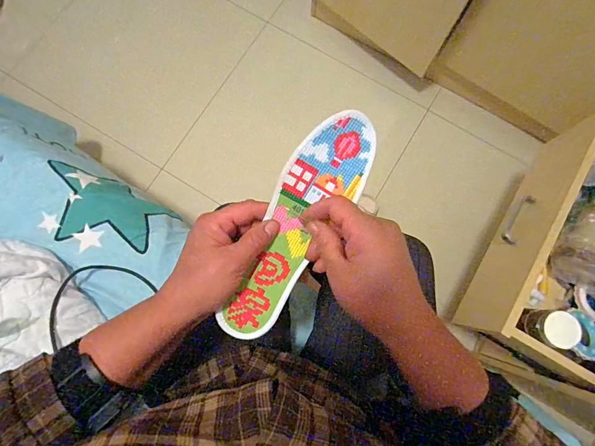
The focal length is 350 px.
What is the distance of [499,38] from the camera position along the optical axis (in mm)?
987

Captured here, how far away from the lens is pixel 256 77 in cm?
122.0

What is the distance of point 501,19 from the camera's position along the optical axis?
96.8 centimetres

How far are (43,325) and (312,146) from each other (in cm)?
42.8

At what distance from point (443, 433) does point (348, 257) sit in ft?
0.441

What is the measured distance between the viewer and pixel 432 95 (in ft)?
3.598

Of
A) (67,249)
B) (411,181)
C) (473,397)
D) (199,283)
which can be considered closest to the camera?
(473,397)

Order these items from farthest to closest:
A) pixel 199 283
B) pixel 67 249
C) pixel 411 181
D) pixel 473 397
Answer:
pixel 411 181
pixel 67 249
pixel 199 283
pixel 473 397

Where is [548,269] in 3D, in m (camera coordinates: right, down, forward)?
(0.483, 0.090, 0.676)

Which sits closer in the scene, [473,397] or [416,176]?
[473,397]

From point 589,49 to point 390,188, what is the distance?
576 mm

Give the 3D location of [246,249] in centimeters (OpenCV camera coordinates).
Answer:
(-4.2, 2.2, 28.7)

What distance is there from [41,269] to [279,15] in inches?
40.76

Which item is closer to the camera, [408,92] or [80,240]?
[80,240]

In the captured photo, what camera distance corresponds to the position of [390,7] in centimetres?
109.1

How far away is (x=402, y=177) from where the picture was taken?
1056 millimetres

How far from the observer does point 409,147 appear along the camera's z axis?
1082 millimetres

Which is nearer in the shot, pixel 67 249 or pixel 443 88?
pixel 67 249

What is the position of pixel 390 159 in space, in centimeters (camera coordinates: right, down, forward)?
(28.6, -19.5, 108.1)

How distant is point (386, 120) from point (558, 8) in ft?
1.642

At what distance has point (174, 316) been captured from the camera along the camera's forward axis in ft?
0.892

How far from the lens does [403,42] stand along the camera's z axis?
112.2 centimetres

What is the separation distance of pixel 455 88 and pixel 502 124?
0.180 m
